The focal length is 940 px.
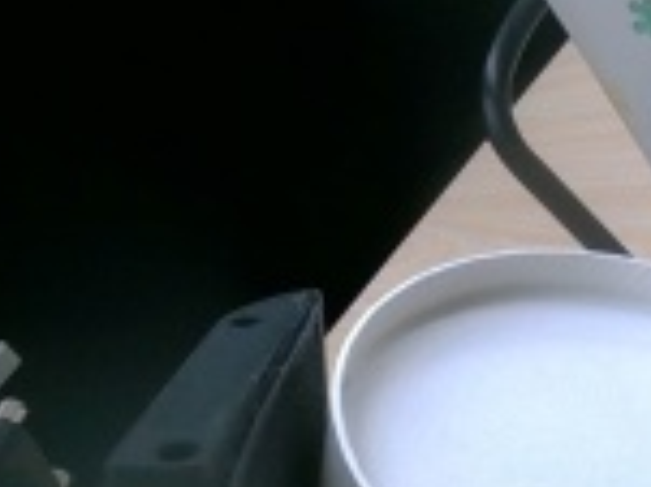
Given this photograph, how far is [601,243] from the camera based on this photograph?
198 mm

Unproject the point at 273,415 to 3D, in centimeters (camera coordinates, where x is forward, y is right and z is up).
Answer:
(7.7, -0.4, -1.4)

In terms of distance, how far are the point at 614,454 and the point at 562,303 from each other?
23 millimetres

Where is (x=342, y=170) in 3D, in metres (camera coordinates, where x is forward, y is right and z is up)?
(1.219, 0.026, 0.092)

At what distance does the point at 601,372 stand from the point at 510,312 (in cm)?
1.2

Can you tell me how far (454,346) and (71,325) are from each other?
110.6cm

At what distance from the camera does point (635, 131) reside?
18.3 cm

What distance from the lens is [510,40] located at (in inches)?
7.69

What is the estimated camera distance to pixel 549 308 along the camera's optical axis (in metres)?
0.098

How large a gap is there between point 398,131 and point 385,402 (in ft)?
3.809

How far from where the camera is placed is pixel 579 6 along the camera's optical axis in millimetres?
168

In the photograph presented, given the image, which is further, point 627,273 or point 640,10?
point 640,10

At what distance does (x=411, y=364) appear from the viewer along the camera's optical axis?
92mm

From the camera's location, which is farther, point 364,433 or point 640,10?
point 640,10

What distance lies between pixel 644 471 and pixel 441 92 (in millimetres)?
1192

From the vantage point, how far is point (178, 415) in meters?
0.075

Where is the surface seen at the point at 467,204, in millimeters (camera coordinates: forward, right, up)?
(522, 80, 22)

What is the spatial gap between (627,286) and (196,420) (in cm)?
5.1

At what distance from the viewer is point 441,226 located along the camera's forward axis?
52.7cm

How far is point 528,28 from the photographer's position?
19.8 cm
